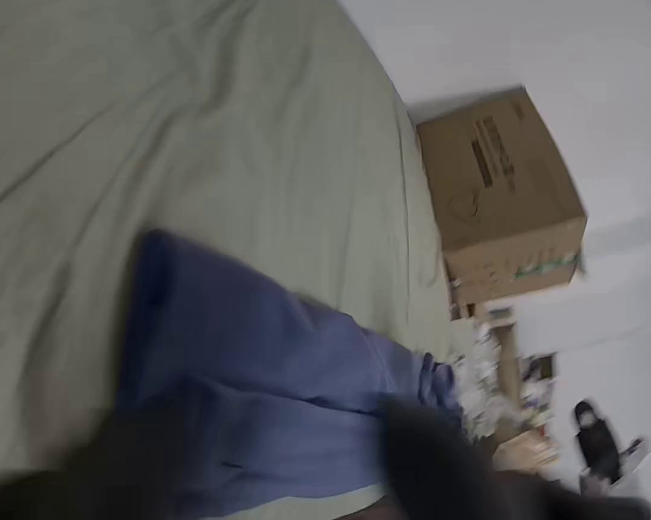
Input: depth of the surface at column 248, row 54
Use cm. Leave out the unit.
Output: 27
Input: Depth-wise, the surface at column 281, row 27 or the surface at column 214, row 171: which comes first?
Output: surface at column 214, row 171
Input: Tell me which of the surface at column 338, row 64 and the surface at column 481, row 1 is more distant from the lens.
Output: surface at column 481, row 1
Input: the depth at the surface at column 411, row 200? Use cm. Leave out the unit.
Output: 77
Input: If I'm looking through this camera, how far away is the surface at column 577, row 223? Use cm. Leave out the unit.
Output: 88
Input: How far off is the surface at column 411, row 200 from the surface at column 214, row 171? Use cm. Leave out the unit.
Output: 63
Input: What's the as-the-crow-flies distance from the surface at column 577, row 223 to the surface at column 338, row 64? Use cm. Leave out the unit.
Output: 87
